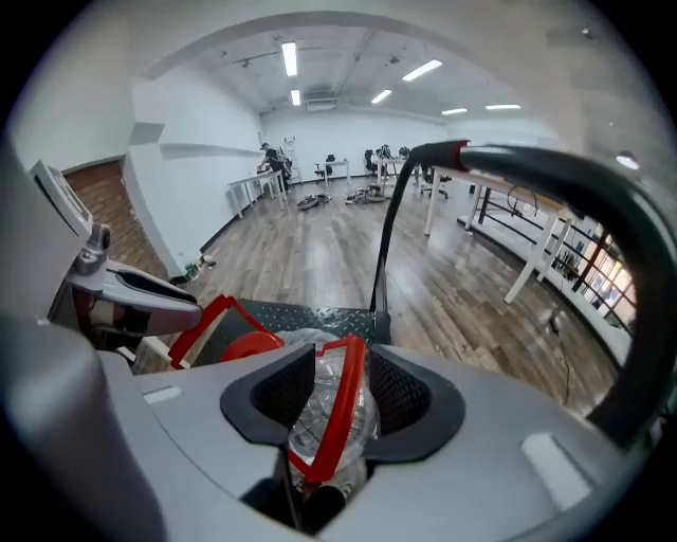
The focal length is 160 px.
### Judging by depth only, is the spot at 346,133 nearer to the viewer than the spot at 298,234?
No

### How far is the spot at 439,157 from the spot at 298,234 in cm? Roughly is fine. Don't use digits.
One hundred eighty-eight centimetres

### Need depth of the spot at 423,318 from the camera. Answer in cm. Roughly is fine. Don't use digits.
Eighty-five centimetres

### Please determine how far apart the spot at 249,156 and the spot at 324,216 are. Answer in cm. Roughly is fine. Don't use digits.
Three hundred forty centimetres

